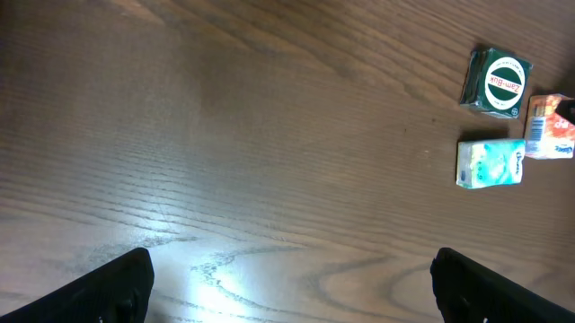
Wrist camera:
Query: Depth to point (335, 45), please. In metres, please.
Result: approximately 0.287 m
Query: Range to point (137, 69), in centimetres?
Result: approximately 24.4 cm
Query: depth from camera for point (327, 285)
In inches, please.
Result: approximately 12.7 in
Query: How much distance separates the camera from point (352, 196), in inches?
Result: approximately 12.5 in
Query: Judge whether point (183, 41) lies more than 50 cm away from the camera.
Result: no
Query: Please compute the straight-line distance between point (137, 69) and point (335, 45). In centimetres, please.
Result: approximately 18.3 cm
